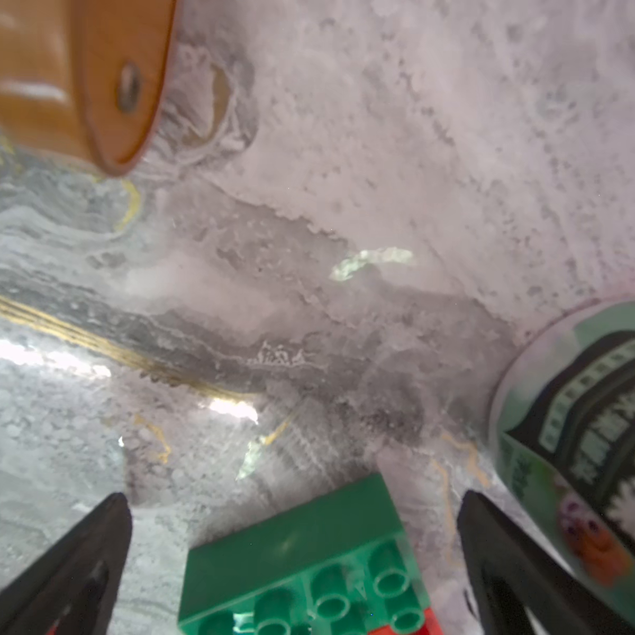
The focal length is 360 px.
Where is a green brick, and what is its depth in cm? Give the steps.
Position in the image: (306, 561)
Edge pixels: (188, 554), (413, 554)
Size in the image = 413 - 188 = 225 px
Real size: about 6.5 cm
Distance = focal length * real size / size in the image = 360 * 6.5 / 225 = 10.4 cm
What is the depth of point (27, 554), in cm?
10.3
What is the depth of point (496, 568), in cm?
7.9
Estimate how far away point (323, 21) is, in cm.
6.7
